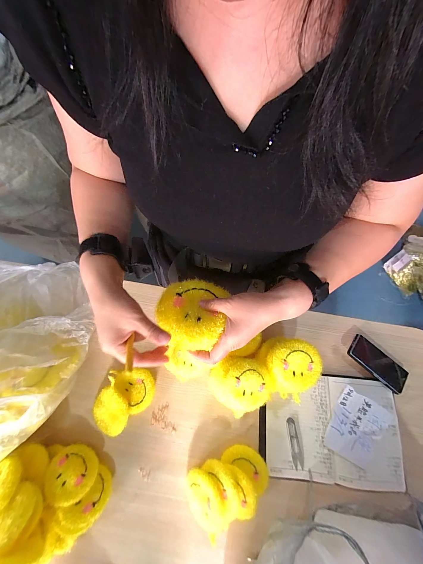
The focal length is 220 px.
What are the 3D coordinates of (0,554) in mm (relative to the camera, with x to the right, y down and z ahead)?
(-383, 495, 398)

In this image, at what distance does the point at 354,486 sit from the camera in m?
0.537

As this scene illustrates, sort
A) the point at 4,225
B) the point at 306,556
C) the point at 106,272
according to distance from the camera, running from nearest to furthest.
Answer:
1. the point at 106,272
2. the point at 306,556
3. the point at 4,225

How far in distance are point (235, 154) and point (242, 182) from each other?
2.8 centimetres

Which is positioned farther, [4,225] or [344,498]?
[4,225]

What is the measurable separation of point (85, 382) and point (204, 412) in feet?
1.172

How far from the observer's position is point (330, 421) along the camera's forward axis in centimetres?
58.2

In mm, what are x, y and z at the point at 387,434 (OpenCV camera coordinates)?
(446, 387, 554)

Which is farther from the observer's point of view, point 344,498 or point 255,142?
point 344,498

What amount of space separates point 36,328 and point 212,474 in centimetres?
52.4

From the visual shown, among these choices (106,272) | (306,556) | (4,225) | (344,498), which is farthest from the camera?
(4,225)

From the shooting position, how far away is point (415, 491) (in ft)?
1.785

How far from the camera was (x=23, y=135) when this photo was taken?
0.840 m

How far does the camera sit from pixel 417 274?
1397mm

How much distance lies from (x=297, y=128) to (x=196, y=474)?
0.690m

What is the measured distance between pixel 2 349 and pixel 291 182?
0.611 m

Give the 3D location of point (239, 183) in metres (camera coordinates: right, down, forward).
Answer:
(0.030, -0.104, 0.231)

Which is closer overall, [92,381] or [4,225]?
[92,381]

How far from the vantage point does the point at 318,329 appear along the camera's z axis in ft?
2.211

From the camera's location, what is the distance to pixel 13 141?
82.9 cm

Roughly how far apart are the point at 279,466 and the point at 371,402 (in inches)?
11.37

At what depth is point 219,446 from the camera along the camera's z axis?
58.3cm

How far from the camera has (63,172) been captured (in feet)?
3.320
